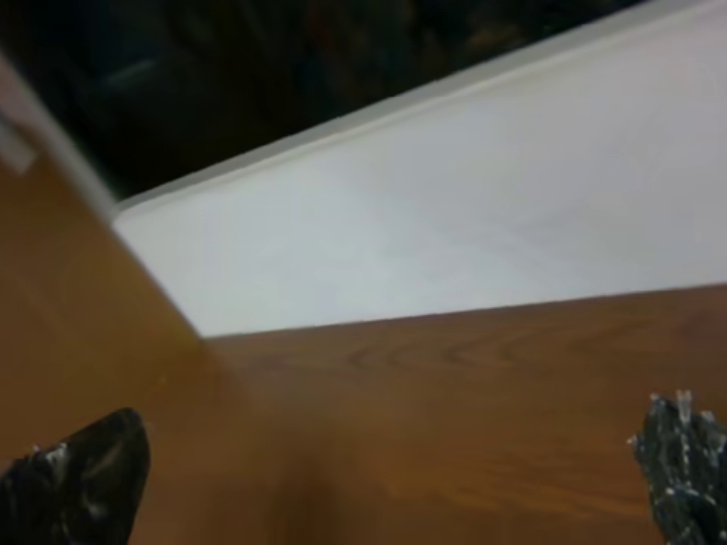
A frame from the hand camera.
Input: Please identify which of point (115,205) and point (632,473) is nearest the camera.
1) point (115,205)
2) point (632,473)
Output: 2
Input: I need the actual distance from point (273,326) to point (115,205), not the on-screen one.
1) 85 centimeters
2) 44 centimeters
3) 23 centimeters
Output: 2
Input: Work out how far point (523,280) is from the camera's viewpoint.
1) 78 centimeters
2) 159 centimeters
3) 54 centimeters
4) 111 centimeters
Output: 1
